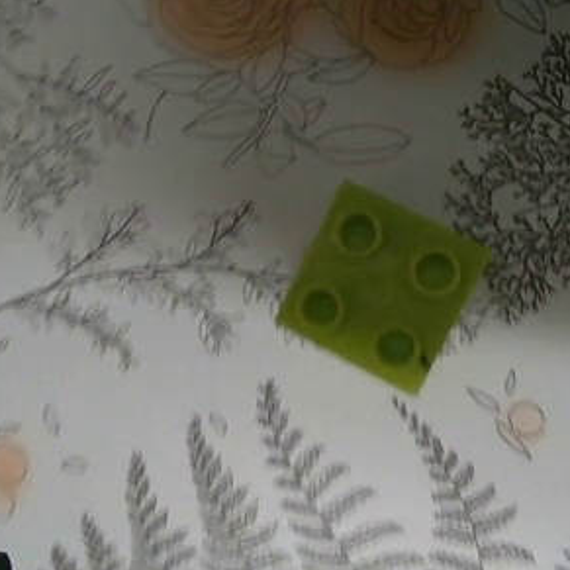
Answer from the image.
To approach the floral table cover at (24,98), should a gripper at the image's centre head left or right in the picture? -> left
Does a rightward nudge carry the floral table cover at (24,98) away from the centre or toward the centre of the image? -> toward the centre
